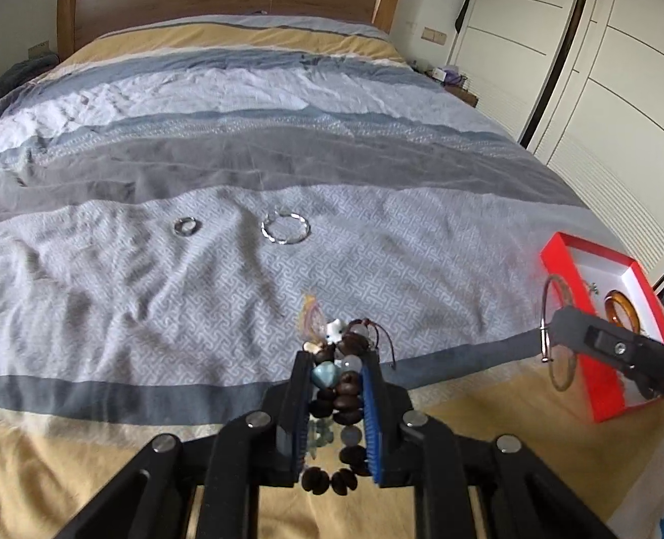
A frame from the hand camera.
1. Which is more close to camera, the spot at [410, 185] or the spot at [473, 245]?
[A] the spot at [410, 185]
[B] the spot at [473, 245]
[B]
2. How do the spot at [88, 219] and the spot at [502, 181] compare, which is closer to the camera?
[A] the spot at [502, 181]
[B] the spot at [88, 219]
[B]
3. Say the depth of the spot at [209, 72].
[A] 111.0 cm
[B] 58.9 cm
[B]
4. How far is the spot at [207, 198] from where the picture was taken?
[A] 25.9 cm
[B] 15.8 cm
[A]
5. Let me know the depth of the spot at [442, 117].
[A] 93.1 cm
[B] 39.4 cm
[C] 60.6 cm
[C]
